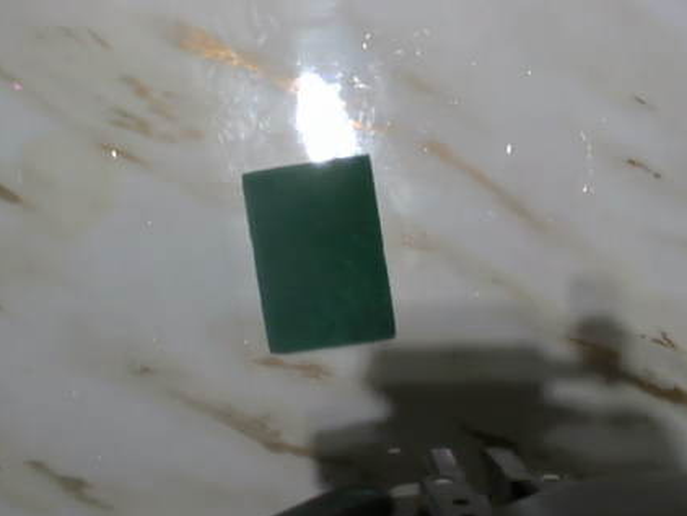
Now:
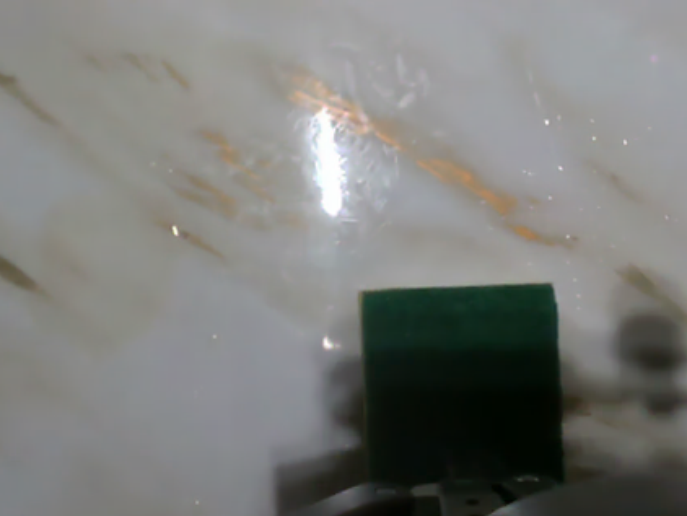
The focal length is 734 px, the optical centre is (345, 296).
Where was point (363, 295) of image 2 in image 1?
[244, 177]
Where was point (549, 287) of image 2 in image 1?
[365, 155]
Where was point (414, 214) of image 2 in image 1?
[277, 119]
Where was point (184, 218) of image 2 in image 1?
[116, 140]
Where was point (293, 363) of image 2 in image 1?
[207, 234]
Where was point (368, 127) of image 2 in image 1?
[237, 61]
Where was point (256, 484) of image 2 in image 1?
[192, 321]
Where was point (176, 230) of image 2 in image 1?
[114, 152]
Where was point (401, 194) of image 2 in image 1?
[267, 106]
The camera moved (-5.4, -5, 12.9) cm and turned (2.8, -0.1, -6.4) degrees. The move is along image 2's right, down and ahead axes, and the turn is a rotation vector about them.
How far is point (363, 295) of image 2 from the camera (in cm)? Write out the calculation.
Match in image 1: (244, 177)
Lens distortion: small
Without the rotation = (244, 177) rotated by (-2.8, 0.1, 6.4) degrees = (258, 203)
Parallax in x = 258 − 363 = -105 px
Pixels from centre = 258 − 345 = -87 px
Depth = (focal length × move right − pixels from centre × move ahead) / parallax = (734 × (-5.4) − (-87) × 12.9) / (-105) = (-3963.6 − (-1122.3)) / (-105) = -2841.3 / (-105) = 27.1 cm
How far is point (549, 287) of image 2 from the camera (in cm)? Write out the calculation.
Match in image 1: (365, 155)
Lens distortion: small
Without the rotation = (365, 155) rotated by (-2.8, 0.1, 6.4) degrees = (380, 195)
Parallax in x = 380 − 549 = -169 px
Pixels from centre = 380 − 345 = 35 px
Depth = (focal length × move right − pixels from centre × move ahead) / parallax = (734 × (-5.4) − 35 × 12.9) / (-169) = (-3963.6 − 451.5) / (-169) = -4415.1 / (-169) = 26.1 cm
